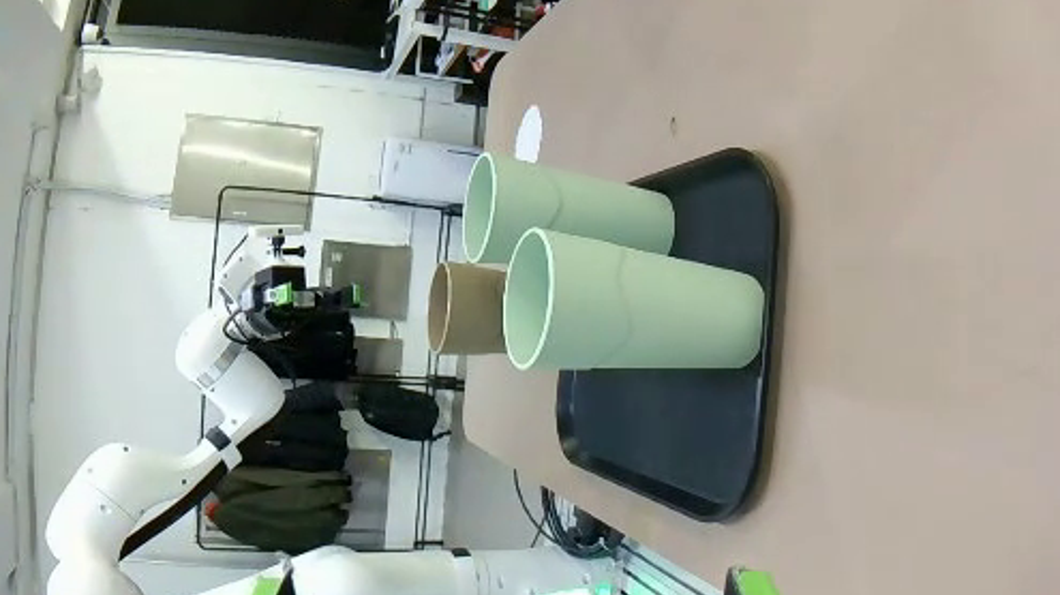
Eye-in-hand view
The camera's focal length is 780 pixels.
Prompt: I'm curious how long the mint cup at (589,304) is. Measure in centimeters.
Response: 17.2 cm end to end.

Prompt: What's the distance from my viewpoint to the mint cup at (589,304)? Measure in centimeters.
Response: The camera is 44.2 cm from the mint cup at (589,304).

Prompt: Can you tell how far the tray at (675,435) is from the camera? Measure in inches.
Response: Its depth is about 23.6 in.

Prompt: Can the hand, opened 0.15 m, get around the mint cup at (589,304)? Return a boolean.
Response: True

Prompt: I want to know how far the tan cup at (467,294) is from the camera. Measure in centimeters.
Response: Roughly 66.1 cm.

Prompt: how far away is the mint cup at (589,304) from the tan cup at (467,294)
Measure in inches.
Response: Estimated: 9.2 in.

